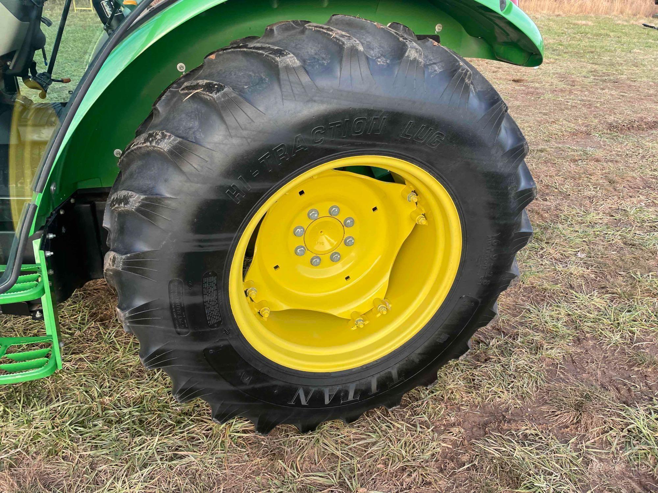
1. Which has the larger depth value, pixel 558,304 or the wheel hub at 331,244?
pixel 558,304
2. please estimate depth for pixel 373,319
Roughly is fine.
approximately 8 ft
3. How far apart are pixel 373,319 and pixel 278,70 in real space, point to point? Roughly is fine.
approximately 3 ft
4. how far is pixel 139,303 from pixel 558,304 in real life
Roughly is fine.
approximately 7 ft
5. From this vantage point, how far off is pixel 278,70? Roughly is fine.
approximately 6 ft
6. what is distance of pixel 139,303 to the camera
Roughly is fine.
approximately 6 ft
